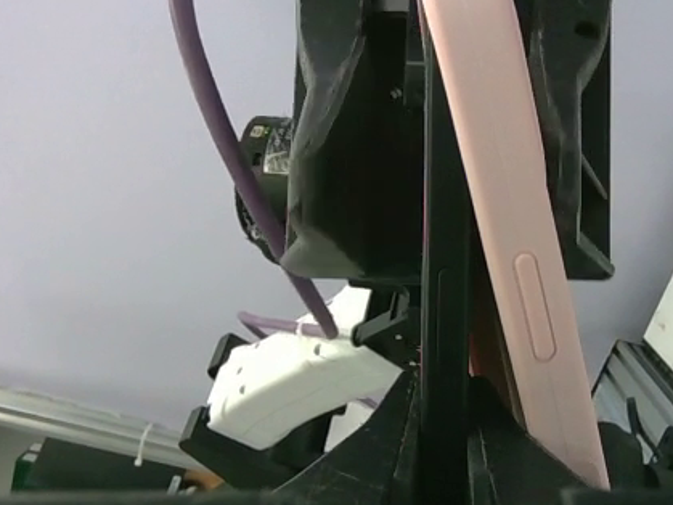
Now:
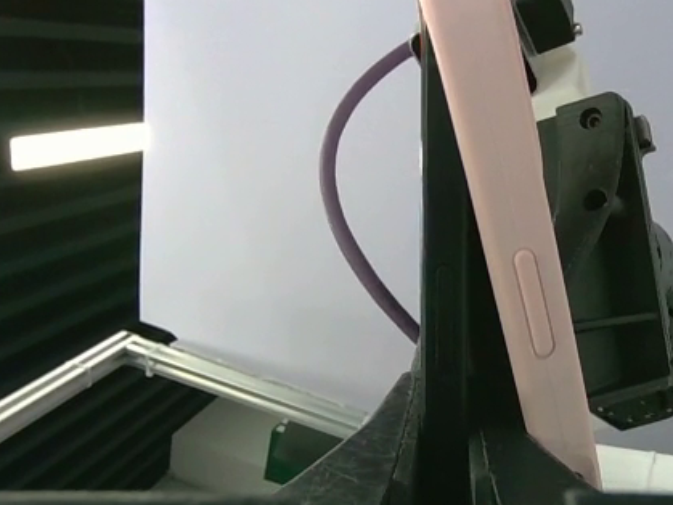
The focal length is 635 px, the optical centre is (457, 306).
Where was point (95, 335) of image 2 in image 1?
out of view
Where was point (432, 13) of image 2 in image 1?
moved
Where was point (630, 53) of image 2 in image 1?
hidden
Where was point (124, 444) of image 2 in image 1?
out of view
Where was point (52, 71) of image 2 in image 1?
out of view
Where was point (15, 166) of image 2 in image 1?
out of view
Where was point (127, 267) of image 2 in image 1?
out of view
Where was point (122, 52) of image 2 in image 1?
out of view
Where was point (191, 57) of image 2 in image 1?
out of view
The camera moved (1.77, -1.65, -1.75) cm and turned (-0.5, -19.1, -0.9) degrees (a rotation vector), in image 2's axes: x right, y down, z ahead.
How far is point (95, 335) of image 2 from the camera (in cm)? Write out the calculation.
In image 1: out of view, so can't triangulate
Depth by eye ≈ 310.9 cm
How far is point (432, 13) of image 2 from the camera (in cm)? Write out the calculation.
In image 1: it moved, so can't triangulate
Depth by eye ≈ 10.2 cm
